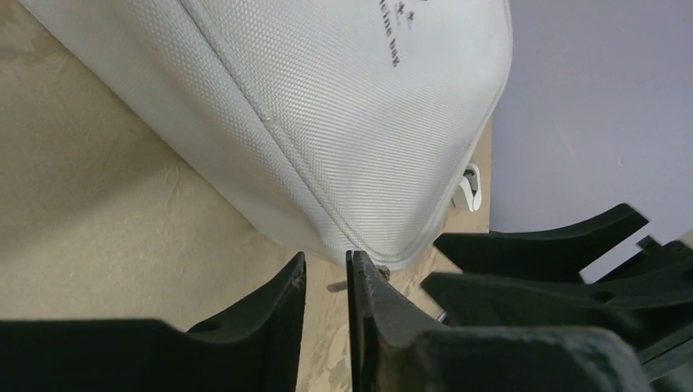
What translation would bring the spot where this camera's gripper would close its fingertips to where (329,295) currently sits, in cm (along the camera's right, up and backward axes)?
(-1.2, -5.9, -16.1)

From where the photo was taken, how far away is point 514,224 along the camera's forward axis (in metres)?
0.659

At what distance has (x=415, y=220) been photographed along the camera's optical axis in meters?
0.217

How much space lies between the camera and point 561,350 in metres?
0.033

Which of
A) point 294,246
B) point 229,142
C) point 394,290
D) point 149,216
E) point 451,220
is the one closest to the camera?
point 394,290

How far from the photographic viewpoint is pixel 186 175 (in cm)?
19.6

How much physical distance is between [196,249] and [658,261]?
0.252m

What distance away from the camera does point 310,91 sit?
5.57 inches

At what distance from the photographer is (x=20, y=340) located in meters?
0.033

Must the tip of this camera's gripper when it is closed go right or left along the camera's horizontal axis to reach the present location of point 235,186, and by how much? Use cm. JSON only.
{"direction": "left", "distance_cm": 5.2}

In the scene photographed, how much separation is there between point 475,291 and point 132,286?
178mm

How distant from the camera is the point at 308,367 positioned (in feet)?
0.995

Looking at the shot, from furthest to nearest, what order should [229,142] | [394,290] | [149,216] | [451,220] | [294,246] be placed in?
[451,220] > [294,246] > [149,216] > [229,142] > [394,290]

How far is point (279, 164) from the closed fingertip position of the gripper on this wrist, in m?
0.045

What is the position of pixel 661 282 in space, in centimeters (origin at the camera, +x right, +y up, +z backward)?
(13.1, -3.5, -14.7)

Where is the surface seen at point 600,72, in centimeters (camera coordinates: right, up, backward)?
(34.5, 17.7, -48.1)

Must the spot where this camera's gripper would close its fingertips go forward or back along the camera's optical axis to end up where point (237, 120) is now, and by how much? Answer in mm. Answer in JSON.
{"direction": "back", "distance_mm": 21}

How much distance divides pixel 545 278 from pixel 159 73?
24.0cm

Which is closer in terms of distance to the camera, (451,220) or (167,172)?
(167,172)

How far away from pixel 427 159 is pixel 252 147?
11.8 cm

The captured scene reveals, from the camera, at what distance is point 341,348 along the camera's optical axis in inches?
13.20

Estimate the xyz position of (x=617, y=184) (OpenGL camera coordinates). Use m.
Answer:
(0.400, 0.022, -0.522)

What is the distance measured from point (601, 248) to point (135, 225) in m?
0.266

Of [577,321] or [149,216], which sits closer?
[577,321]

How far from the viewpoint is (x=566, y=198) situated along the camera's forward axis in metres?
0.577

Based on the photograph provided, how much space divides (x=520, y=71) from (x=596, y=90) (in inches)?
4.26

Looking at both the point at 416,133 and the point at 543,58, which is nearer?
the point at 416,133
